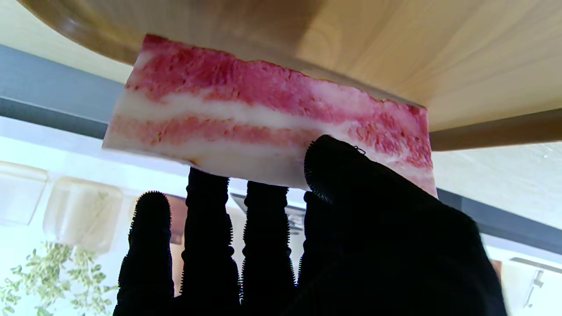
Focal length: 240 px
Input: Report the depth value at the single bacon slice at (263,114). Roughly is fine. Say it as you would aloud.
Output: ten centimetres
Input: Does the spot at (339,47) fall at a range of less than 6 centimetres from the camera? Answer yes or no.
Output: no
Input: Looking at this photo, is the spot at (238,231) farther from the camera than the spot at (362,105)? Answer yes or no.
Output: yes
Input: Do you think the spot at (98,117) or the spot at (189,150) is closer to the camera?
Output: the spot at (189,150)
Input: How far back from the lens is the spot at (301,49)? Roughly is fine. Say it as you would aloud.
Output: eleven centimetres
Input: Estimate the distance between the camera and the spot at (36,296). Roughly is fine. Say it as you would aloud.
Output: twenty-six centimetres
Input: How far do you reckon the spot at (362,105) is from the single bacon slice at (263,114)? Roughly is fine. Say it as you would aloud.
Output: five centimetres
